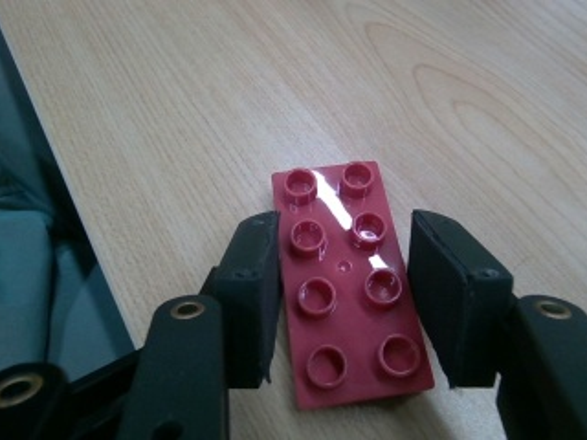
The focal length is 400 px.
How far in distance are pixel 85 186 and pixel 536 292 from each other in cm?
13.9

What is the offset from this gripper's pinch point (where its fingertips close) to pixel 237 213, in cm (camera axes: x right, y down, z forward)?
(-3.1, -1.0, 1.1)

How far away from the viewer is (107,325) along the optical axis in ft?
0.70

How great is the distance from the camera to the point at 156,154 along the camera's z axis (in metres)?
0.14

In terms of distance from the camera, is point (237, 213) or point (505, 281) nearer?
point (505, 281)

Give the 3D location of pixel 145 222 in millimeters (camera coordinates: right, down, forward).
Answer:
(-45, 1, 123)

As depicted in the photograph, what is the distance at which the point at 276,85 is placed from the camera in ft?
0.48

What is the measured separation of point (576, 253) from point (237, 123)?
0.371 feet

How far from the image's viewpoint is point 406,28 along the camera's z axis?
15.8cm

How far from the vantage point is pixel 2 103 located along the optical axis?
0.29 m

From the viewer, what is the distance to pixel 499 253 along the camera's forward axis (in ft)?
0.36

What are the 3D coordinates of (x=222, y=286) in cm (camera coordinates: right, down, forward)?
(-1.2, 1.2, 7.0)

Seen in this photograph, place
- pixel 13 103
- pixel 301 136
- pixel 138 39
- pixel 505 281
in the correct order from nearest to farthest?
1. pixel 505 281
2. pixel 301 136
3. pixel 138 39
4. pixel 13 103

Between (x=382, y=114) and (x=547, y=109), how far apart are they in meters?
0.06

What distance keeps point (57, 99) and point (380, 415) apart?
151 mm

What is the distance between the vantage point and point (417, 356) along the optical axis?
3.11 inches

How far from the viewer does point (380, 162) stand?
0.421ft

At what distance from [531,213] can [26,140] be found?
0.997 feet

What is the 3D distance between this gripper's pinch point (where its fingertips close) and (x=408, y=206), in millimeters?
26

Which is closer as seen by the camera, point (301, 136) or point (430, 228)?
point (430, 228)

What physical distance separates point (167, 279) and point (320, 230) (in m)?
0.05

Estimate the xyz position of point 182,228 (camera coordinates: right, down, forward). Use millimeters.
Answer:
(-33, 2, 121)

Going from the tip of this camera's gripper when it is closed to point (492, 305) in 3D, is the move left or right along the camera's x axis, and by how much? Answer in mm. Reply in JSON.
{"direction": "right", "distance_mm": 20}

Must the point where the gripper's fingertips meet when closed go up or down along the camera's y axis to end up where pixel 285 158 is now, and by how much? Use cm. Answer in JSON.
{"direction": "up", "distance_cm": 2.9}

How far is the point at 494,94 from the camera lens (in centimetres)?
13.9

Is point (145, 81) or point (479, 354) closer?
point (479, 354)

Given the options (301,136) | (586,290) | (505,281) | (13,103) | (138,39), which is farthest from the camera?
(13,103)
